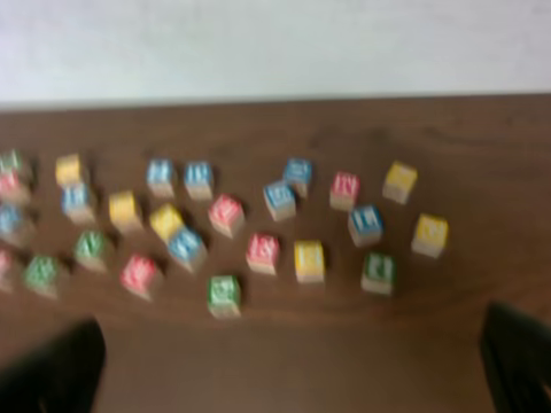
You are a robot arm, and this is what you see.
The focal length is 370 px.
farthest of the spot at column 464, row 302 and the spot at column 486, row 157: the spot at column 486, row 157
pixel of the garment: garment not visible
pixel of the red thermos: not visible
the white wall located at column 287, row 46 depth (from camera): 50.4 cm
pixel of the green block: column 223, row 294
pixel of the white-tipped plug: no white-tipped plug in view
